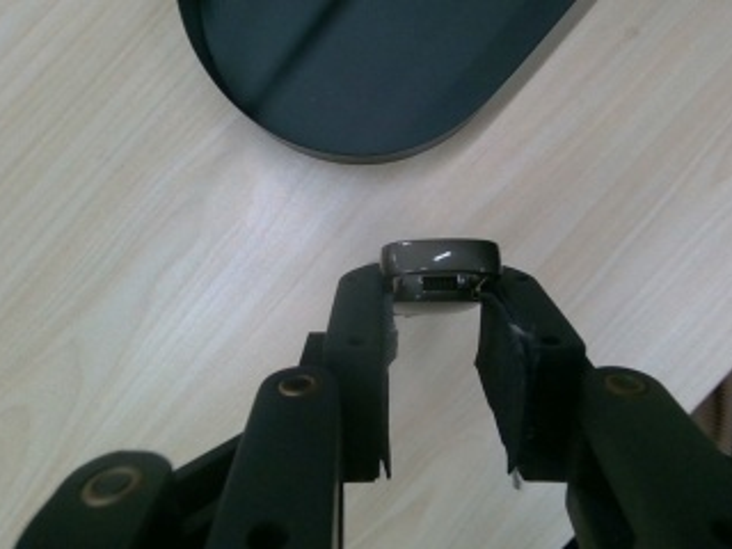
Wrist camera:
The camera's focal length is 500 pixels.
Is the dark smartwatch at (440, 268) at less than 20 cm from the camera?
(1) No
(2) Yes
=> 2
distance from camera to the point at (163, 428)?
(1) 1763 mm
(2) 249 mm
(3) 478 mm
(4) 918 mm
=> 2
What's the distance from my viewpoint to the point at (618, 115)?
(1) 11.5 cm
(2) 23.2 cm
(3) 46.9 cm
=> 2
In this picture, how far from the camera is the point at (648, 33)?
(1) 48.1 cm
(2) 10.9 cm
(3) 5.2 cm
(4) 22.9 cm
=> 4
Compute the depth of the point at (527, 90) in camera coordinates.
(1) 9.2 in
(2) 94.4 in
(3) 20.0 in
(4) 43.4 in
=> 1
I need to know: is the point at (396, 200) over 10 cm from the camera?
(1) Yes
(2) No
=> 1
